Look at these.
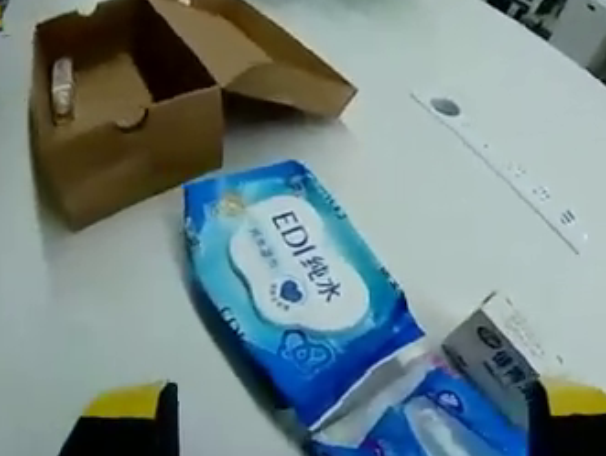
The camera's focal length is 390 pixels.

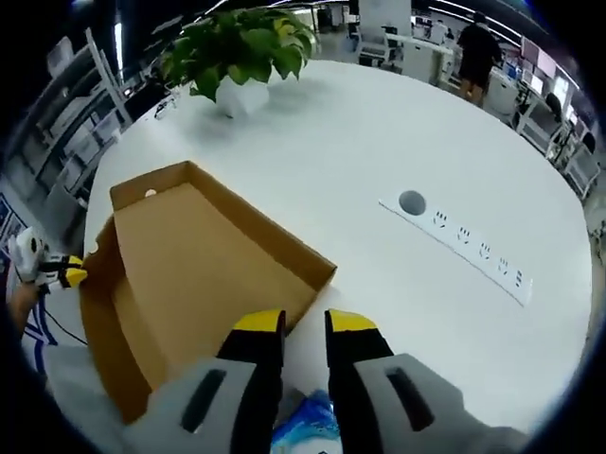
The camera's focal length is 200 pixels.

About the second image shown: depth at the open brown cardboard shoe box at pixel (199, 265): 18.8 centimeters.
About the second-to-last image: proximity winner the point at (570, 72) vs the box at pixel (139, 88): The box at pixel (139, 88).
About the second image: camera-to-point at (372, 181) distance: 26.9 centimeters.
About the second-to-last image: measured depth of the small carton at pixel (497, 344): 21.6 centimeters.
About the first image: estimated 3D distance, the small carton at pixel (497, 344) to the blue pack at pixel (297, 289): 13.4 centimeters.
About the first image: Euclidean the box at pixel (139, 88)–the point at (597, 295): 56.5 centimeters.
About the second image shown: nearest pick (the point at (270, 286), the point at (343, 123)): The point at (270, 286).
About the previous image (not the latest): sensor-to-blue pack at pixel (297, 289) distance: 24.4 centimeters.
